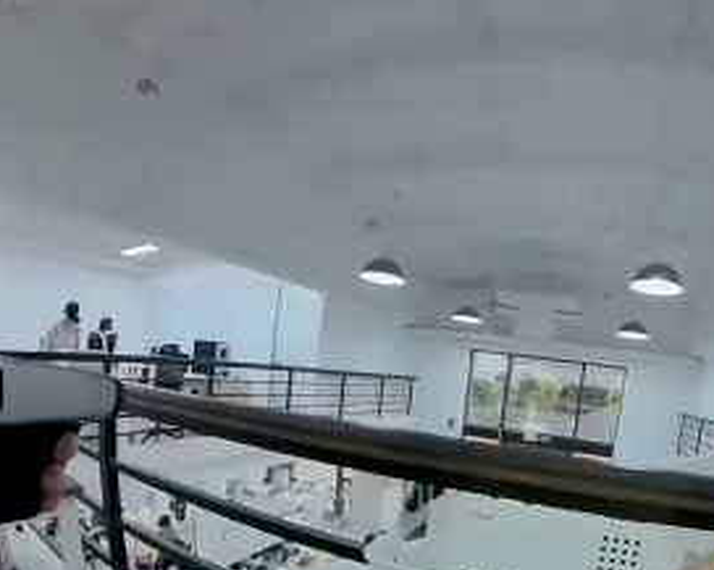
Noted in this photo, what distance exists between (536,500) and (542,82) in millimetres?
3555

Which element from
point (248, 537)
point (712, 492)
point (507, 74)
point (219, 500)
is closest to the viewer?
point (712, 492)

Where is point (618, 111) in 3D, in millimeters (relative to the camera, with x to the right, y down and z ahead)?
(2042, -1668, 3033)

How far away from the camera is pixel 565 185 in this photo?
13.918ft

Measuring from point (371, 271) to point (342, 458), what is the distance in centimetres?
421.7

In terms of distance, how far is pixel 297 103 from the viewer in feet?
13.982

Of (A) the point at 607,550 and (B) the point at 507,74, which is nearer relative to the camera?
(A) the point at 607,550

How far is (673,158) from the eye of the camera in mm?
3147

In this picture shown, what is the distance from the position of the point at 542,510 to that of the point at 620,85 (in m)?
3.521

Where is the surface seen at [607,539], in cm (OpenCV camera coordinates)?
(34.0, 35.7, 40.8)

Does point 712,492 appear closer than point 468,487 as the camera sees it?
Yes

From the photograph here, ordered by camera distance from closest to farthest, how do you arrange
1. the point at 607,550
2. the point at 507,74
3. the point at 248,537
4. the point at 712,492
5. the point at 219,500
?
the point at 712,492, the point at 607,550, the point at 219,500, the point at 507,74, the point at 248,537

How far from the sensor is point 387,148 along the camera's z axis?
4.671 metres

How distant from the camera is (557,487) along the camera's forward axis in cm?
45.8

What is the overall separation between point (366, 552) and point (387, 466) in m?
0.275

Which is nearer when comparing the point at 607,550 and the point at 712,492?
the point at 712,492

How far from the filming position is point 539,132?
12.090 ft

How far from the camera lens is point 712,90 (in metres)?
2.326

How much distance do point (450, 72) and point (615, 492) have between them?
3.672 meters

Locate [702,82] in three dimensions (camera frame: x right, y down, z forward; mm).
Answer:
(2331, -1799, 2329)

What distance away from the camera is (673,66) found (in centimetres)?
237.4

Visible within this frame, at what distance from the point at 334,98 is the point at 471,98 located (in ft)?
4.197

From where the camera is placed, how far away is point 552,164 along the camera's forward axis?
13.212ft
